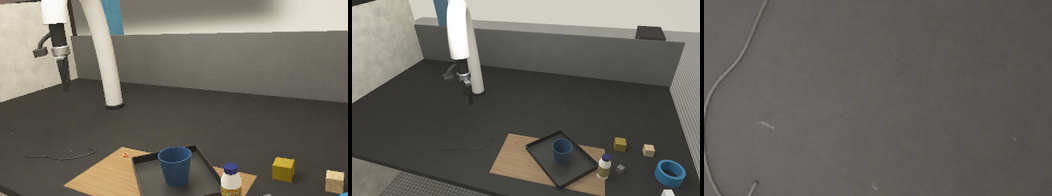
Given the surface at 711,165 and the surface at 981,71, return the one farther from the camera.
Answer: The surface at 981,71
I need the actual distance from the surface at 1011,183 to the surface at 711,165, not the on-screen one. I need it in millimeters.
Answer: 340 millimeters
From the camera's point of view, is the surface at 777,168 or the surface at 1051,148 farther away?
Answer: The surface at 1051,148
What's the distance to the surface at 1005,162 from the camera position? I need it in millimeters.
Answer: 363 millimeters
